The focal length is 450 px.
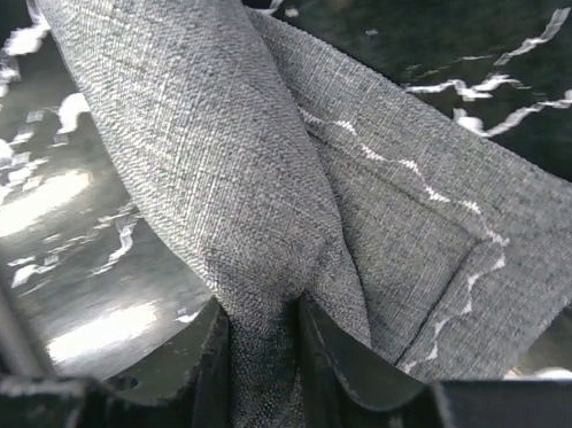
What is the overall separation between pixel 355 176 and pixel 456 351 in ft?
0.215

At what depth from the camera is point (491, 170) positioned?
13.2 centimetres

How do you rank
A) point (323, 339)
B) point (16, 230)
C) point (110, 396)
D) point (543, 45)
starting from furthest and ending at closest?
point (16, 230), point (543, 45), point (323, 339), point (110, 396)

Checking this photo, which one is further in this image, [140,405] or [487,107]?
[487,107]

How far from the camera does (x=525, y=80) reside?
13.0 cm

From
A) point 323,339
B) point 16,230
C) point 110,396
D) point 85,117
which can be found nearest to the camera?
point 110,396

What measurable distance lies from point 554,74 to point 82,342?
0.203m

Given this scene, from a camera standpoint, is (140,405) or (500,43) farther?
(500,43)

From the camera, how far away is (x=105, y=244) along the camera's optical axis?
0.596 ft

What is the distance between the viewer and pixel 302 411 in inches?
4.96

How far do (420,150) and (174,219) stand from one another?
75 mm

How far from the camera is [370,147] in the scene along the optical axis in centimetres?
14.0

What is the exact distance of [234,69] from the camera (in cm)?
11.7

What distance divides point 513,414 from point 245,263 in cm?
8.9

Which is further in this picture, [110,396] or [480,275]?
[480,275]

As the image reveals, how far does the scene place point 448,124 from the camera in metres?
0.135

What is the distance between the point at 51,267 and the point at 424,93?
165 mm

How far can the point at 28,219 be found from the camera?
0.191 m

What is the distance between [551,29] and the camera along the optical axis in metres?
0.127

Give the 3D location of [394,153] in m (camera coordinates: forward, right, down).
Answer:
(0.138, 0.033, -0.018)

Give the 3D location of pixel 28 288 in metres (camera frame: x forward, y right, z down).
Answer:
(0.199, -0.118, 0.034)

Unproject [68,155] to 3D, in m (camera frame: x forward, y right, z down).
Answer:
(0.179, -0.087, -0.023)

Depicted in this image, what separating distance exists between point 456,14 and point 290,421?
0.412 ft
